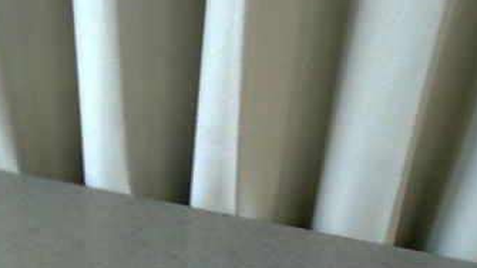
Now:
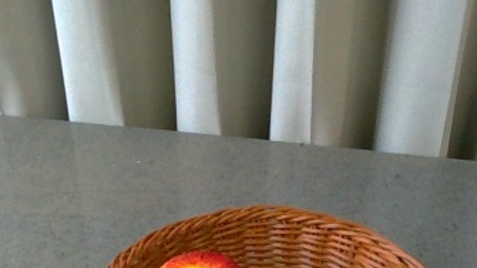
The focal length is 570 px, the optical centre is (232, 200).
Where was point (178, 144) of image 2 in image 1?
[76, 206]
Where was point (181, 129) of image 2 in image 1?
[88, 183]
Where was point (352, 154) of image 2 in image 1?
[282, 234]
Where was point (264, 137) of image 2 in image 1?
[183, 202]
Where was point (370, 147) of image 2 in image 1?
[307, 224]
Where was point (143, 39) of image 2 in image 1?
[42, 75]
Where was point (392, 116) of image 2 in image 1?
[332, 194]
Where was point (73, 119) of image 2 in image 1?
out of view
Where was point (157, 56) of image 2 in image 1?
[60, 95]
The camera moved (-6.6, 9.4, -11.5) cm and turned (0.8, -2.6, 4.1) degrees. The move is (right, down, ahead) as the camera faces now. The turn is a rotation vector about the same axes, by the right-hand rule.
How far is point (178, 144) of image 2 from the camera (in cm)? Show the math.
Match in image 1: (76, 206)
Lens distortion: small
With the camera's turn undone = (76, 206) rotated by (-0.8, 2.6, -4.1) degrees = (105, 224)
Shift in y = 224 - 144 = 80 px
Pixels from centre = 224 - 200 = 24 px
Depth = (focal length * move down - pixels from centre * move ahead) / shift = (570 * 9.4 - 24 * (-11.5)) / 80 = (5358 - (-276)) / 80 = 5634 / 80 = 70.4 cm
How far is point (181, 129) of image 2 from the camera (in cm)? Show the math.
Match in image 1: (88, 183)
Lens distortion: small
With the camera's turn undone = (88, 183) rotated by (-0.8, 2.6, -4.1) degrees = (115, 200)
Shift in y = 200 - 129 = 71 px
Pixels from centre = 200 - 200 = 0 px
Depth = (focal length * move down - pixels from centre * move ahead) / shift = (570 * 9.4 - 0 * (-11.5)) / 71 = (5358 - 0) / 71 = 5358 / 71 = 75.5 cm
